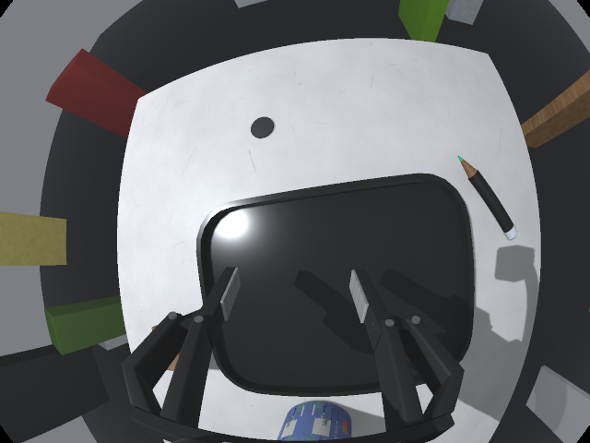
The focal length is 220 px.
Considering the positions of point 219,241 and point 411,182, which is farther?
point 219,241

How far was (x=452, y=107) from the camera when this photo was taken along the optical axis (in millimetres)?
178

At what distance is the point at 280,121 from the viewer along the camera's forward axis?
0.707 ft

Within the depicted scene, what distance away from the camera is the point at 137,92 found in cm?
85.8

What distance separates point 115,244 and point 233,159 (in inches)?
65.28

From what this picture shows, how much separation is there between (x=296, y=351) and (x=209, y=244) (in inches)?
5.43

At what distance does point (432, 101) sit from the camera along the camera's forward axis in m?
0.18

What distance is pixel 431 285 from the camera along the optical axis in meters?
0.17

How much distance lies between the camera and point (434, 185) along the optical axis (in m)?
0.18

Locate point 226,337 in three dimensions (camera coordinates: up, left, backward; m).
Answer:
(-0.122, 0.073, -0.206)

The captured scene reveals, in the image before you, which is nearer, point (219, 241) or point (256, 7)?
point (219, 241)

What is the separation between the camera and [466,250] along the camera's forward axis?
0.16 meters

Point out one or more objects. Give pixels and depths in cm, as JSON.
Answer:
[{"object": "tray", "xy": [309, 276], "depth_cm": 19.4}, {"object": "coin", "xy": [262, 127], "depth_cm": 21.7}, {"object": "marker", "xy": [489, 199], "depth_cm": 15.4}]

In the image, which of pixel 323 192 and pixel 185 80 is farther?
pixel 185 80

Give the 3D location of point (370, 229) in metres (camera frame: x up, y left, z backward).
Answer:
(-0.007, -0.065, -0.186)

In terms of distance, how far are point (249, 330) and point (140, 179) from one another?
0.799 ft

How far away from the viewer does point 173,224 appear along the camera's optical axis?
234 mm

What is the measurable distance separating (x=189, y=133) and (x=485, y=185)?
331 mm
